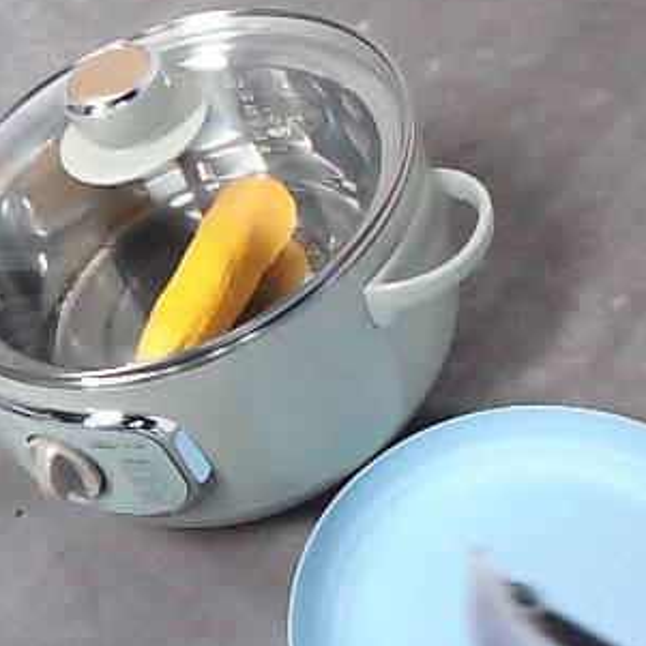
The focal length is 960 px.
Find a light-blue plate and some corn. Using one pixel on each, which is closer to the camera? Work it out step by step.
Light-blue plate: at (595, 509), depth: about 42.1 cm
Corn: at (247, 226), depth: about 48.9 cm
Compare the depths: 42.1 < 48.9
Closer: light-blue plate
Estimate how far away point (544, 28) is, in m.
0.63
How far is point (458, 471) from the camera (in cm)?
44.8
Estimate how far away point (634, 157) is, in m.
0.54
